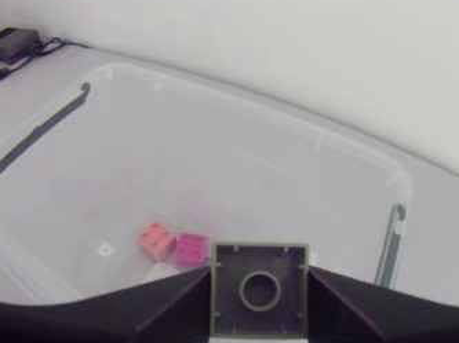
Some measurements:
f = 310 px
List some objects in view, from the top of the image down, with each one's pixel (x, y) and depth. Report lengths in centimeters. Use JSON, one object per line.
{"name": "pink toy block", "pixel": [156, 241], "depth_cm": 31.5}
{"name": "pink toy block", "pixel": [192, 250], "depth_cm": 31.4}

